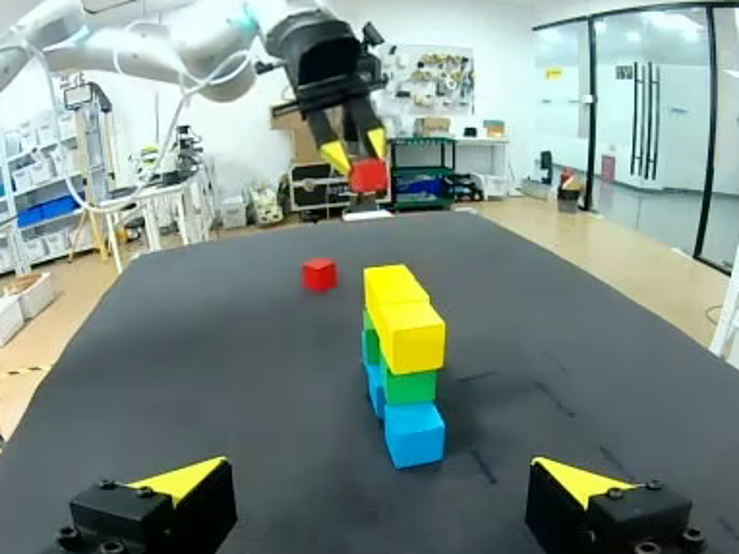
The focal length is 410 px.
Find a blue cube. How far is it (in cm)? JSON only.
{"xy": [414, 430], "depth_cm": 23.0}
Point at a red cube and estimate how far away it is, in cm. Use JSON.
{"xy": [316, 272], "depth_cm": 47.3}
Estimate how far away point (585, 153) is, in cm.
397.9
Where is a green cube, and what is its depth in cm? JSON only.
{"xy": [403, 388], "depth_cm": 24.3}
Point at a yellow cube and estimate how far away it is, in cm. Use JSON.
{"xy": [411, 330], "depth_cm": 21.8}
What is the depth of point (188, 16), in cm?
36.1
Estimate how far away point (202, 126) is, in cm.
353.4
